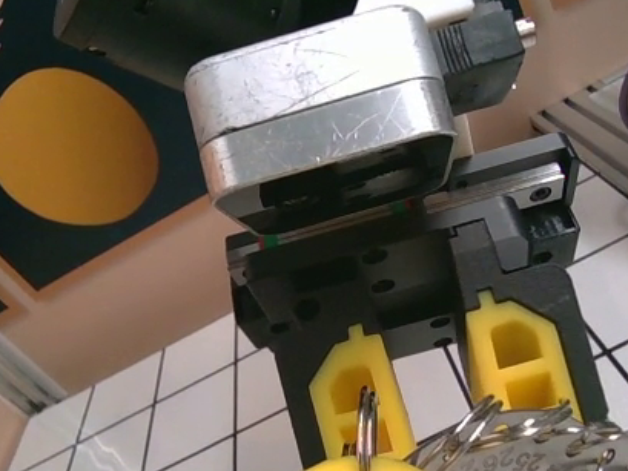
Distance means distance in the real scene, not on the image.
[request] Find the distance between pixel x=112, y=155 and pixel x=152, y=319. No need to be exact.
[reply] Around 22 centimeters.
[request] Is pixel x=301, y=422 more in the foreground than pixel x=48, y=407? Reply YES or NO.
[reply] YES.
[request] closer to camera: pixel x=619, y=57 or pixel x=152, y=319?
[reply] Pixel x=619, y=57.
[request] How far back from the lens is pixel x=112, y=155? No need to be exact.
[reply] Around 70 centimeters.
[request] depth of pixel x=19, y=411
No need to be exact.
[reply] Around 80 centimeters.
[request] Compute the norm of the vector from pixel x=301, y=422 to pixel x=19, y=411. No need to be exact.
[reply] Around 78 centimeters.
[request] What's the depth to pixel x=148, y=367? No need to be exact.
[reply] Around 70 centimeters.
